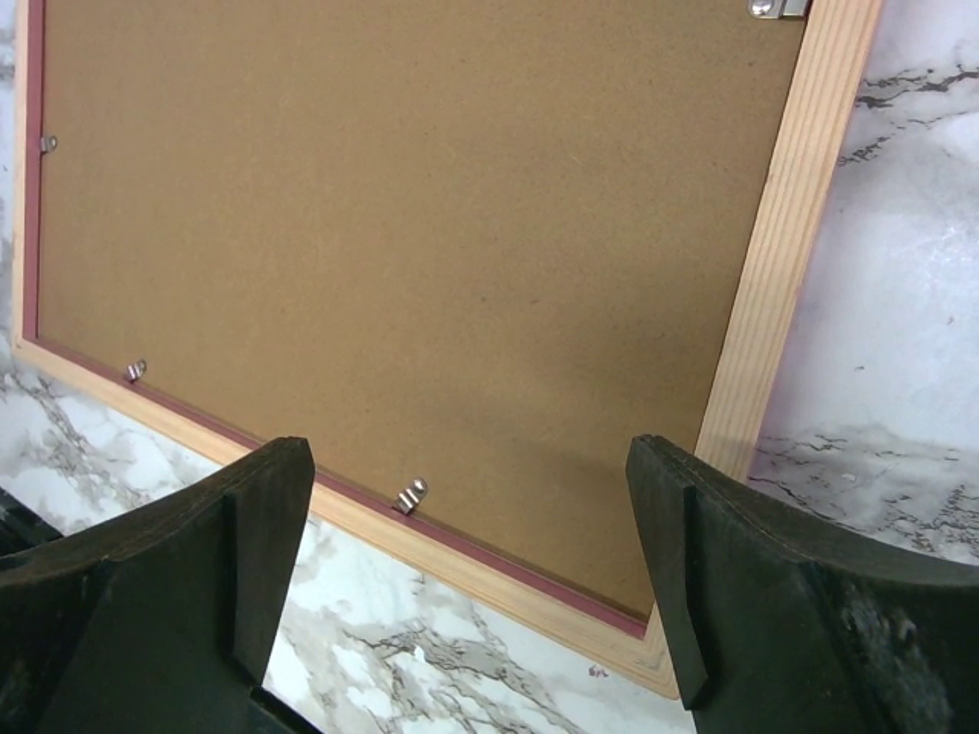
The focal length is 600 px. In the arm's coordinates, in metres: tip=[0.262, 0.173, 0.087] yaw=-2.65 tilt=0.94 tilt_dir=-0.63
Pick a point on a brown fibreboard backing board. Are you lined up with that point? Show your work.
Brown fibreboard backing board: pixel (426, 237)
Going straight down, the gripper lands at: (569, 418)
Offset right in the picture ≈ -0.056 m
Offset up in the picture ≈ 0.064 m
Picture right, in the arm's axes = (cos(yaw), sin(yaw)) = (cos(-2.65), sin(-2.65)) = (-0.882, -0.472)
Picture up, in the arm's axes = (-sin(yaw), cos(yaw)) = (0.472, -0.882)
Move = offset right × picture right + offset up × picture up = -0.056 × (-0.882, -0.472) + 0.064 × (0.472, -0.882) = (0.080, -0.030) m
Goal = tip + move = (0.262, 0.173) + (0.080, -0.030) = (0.342, 0.143) m
Distance to move = √(0.080² + (-0.030)²) = 0.085 m
Lined up (within 0.02 m)? 0.085 ≥ 0.02, so no
